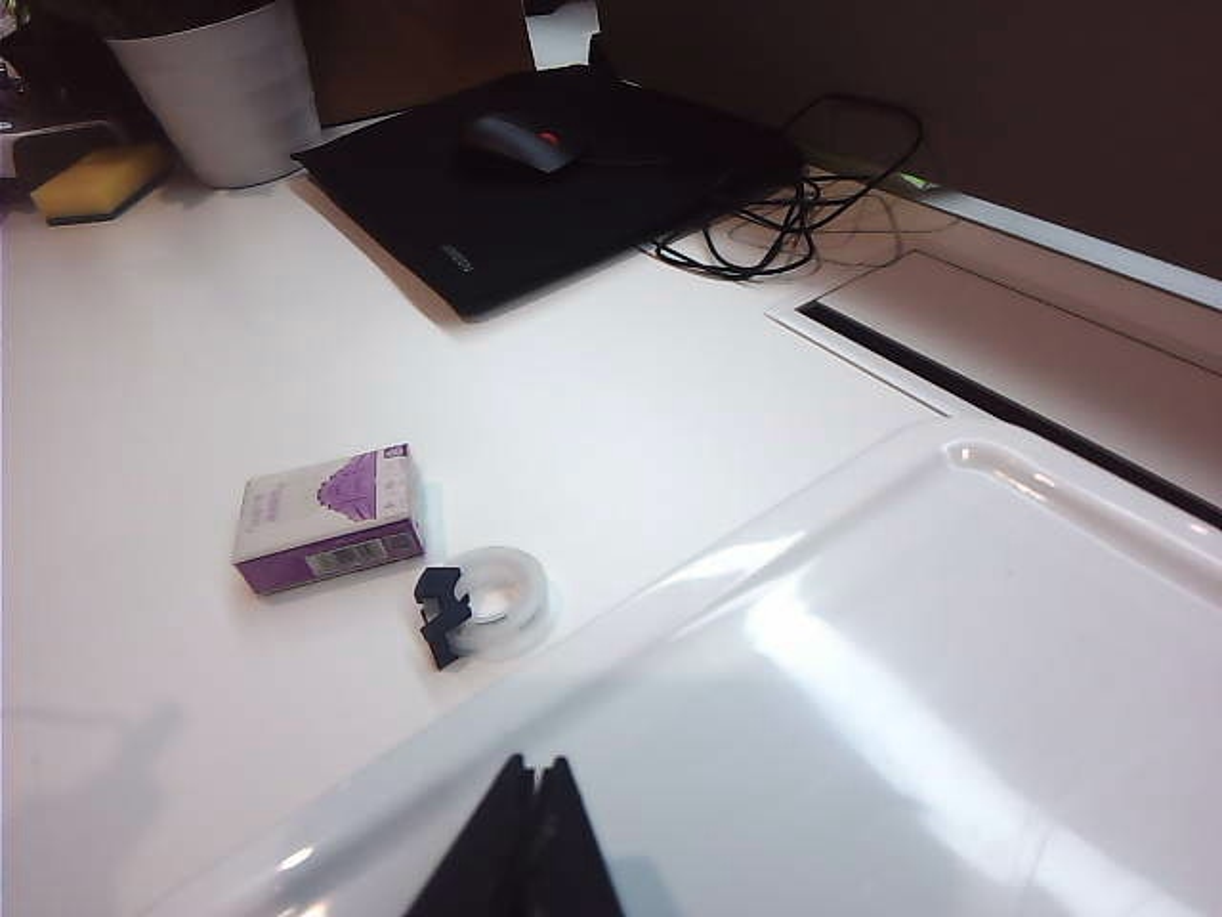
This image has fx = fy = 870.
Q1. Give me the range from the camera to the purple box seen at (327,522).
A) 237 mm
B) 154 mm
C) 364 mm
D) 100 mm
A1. C)

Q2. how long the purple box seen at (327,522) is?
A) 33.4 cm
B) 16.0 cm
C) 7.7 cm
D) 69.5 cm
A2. C)

